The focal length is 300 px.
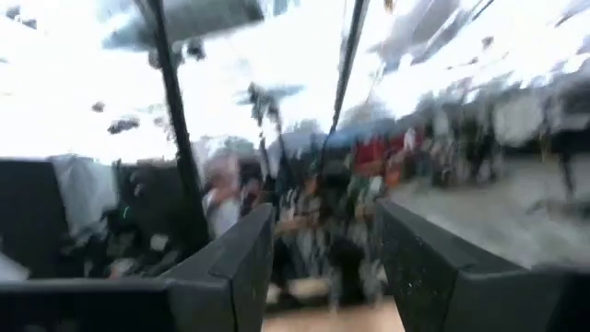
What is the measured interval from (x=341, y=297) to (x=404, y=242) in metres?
0.74

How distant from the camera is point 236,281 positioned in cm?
6.5

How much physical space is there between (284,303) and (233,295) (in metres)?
0.82

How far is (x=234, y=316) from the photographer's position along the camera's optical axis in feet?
0.21

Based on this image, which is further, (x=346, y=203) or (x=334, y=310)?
(x=334, y=310)

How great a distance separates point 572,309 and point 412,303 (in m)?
0.05

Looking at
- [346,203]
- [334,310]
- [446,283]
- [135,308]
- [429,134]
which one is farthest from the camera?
[429,134]

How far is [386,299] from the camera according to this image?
0.73 metres

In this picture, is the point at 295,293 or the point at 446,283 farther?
the point at 295,293

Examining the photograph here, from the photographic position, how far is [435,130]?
4.23m

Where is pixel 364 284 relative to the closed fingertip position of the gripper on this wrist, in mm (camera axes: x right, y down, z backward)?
(161, 276, -639)

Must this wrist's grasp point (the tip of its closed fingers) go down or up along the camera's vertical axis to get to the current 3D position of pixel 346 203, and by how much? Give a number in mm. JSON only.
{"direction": "down", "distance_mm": 57}

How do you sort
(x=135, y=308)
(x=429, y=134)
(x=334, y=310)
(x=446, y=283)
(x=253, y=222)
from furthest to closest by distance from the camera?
1. (x=429, y=134)
2. (x=334, y=310)
3. (x=253, y=222)
4. (x=446, y=283)
5. (x=135, y=308)

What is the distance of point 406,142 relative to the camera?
4.29 meters

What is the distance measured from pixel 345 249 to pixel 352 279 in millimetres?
98

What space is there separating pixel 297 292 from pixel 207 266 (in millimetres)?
835

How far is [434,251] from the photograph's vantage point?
6.5 centimetres

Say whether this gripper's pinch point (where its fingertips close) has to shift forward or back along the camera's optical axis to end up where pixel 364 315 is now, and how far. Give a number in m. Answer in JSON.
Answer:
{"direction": "forward", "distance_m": 0.582}

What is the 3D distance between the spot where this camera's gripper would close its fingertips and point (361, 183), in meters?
0.58

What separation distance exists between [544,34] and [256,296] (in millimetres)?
4762

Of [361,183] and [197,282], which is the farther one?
[361,183]

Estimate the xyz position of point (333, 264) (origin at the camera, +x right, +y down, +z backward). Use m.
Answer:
(0.092, 0.240, -0.739)

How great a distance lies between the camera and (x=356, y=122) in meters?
4.31

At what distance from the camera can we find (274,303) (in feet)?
2.73

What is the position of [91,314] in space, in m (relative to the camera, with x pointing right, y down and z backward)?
(-0.027, 0.019, -0.039)

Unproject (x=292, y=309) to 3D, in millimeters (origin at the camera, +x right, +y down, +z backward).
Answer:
(-9, 376, -789)

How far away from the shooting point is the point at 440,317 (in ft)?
0.21
